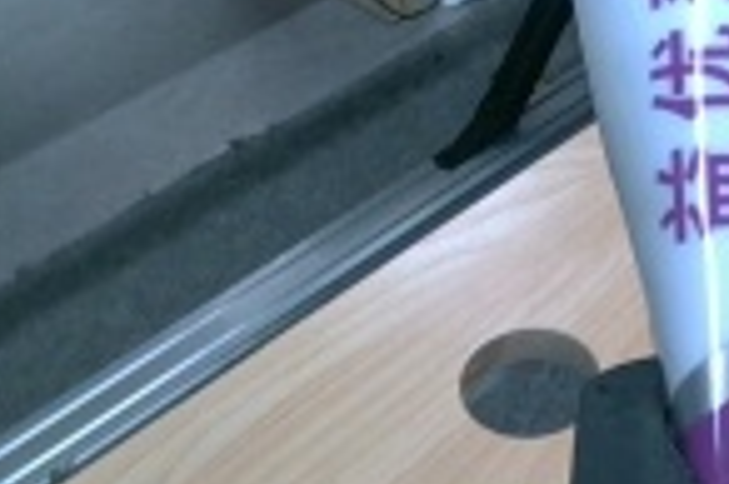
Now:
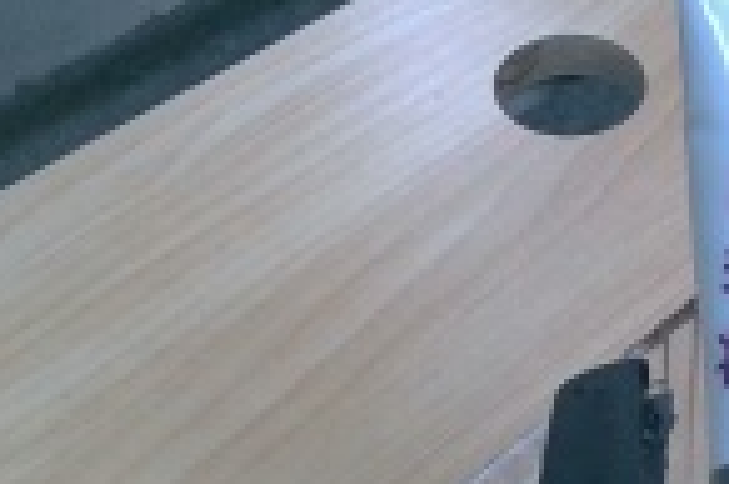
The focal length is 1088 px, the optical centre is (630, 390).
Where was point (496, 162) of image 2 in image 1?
[462, 470]
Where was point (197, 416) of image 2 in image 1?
out of view
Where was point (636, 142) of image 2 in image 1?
hidden
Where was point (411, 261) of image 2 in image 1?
out of view
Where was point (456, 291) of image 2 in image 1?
out of view
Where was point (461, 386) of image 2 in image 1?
out of view
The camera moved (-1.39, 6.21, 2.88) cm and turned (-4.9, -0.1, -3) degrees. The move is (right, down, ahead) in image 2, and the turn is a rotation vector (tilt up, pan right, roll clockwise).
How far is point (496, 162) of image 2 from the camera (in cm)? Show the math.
Match in image 1: (462, 470)
Lens distortion: small
With the camera's turn undone = (462, 470) rotated by (4.9, 0.1, 3) degrees = (463, 368)
Shift in y = 368 - 162 = 206 px
Pixels from centre = 368 - 390 = -22 px
Depth = (focal length · move down - pixels from centre · move ahead) / shift = (1088 · 6.21 - (-22) · 2.88) / 206 = (6756.48 - (-63.36)) / 206 = 6819.84 / 206 = 33.1 cm
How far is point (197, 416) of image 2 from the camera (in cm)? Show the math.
Match in image 1: out of view, so can't triangulate
Depth by eye ≈ 27.8 cm
